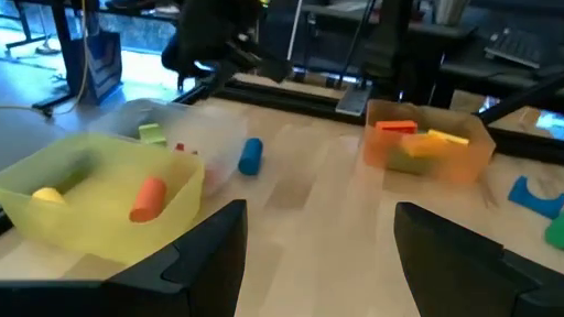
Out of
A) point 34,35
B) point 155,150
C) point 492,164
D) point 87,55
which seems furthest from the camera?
point 34,35

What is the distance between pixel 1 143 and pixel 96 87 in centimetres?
78.2

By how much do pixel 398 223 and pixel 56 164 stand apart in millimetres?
441

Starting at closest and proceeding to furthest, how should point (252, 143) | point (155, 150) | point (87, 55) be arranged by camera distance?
point (155, 150), point (252, 143), point (87, 55)

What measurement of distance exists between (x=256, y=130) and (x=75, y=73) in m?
2.65

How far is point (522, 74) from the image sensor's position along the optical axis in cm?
86.3

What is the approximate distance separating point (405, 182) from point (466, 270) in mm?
482

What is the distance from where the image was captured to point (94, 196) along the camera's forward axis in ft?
1.44

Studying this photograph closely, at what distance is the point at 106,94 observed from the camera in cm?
284.9

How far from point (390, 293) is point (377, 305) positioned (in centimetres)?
2.2

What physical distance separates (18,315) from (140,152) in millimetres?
422

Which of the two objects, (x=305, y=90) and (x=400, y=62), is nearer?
(x=400, y=62)

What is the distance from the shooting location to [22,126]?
7.736 ft

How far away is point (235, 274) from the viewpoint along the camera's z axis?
3.56 inches

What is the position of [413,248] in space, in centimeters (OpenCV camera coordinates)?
(3.4, 2.3, 9.1)

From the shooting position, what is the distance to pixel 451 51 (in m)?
0.92

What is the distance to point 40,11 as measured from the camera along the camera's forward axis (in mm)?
3582

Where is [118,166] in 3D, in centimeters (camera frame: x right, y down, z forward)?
(-20.7, 1.0, 44.8)

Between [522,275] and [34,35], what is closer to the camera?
[522,275]

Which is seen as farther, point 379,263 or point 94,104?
point 94,104

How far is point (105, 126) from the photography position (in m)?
0.49

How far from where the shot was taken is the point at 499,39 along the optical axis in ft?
3.34

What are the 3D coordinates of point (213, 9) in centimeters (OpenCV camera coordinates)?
(-6.6, -14.3, 34.0)
